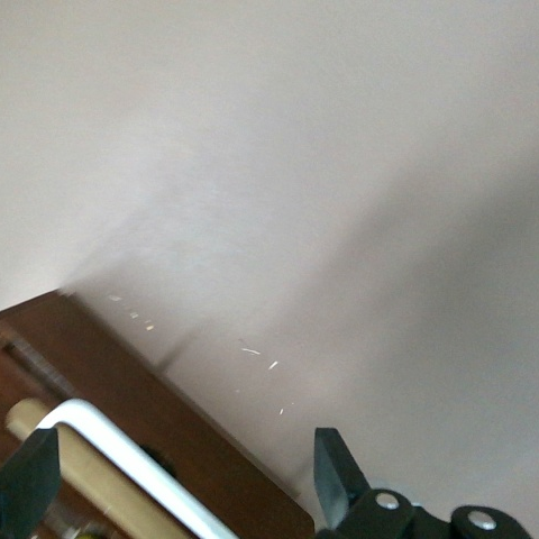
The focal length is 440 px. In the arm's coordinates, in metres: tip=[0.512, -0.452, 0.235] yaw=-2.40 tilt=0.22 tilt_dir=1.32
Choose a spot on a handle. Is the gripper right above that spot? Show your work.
Handle: pixel (134, 455)
Spot straight below the gripper: (251, 289)
Error right in the image ≈ -0.058 m
Error up in the image ≈ -0.071 m
Image right, in the arm's axes = (cos(yaw), sin(yaw)) = (cos(-2.40), sin(-2.40)) = (-0.737, -0.675)
Image up, in the arm's axes = (-sin(yaw), cos(yaw)) = (0.675, -0.737)
Move = error right * image right + error up * image up = -0.058 * (-0.737, -0.675) + (-0.071) * (0.675, -0.737) = (-0.005, 0.091) m
Goal = tip + move = (0.512, -0.452) + (-0.005, 0.091) = (0.507, -0.361) m
Distance to move = sqrt((-0.005)^2 + 0.091^2) = 0.091 m
Lined up (within 0.02 m)? 0.091 >= 0.02, so no
